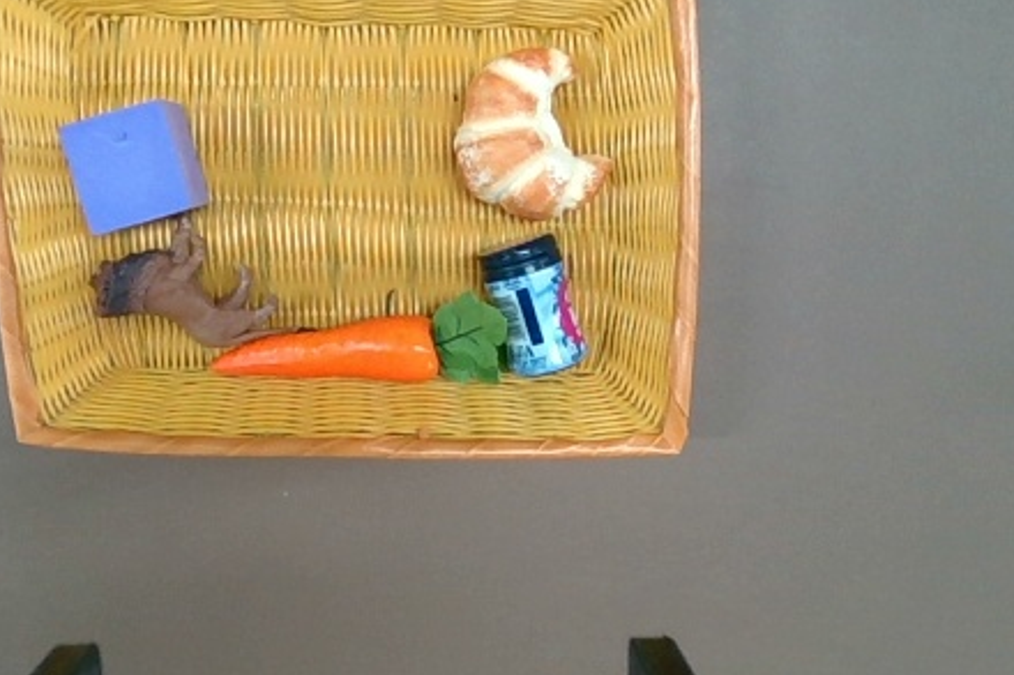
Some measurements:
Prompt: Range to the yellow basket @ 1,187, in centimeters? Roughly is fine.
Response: 49 centimeters

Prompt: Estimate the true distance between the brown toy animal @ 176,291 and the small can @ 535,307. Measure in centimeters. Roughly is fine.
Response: 21 centimeters

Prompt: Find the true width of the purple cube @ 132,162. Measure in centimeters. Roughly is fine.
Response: 7 centimeters

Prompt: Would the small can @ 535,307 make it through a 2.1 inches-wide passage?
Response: yes

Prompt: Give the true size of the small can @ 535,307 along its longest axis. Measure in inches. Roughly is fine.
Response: 3 inches

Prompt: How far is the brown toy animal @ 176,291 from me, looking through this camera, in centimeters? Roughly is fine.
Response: 53 centimeters

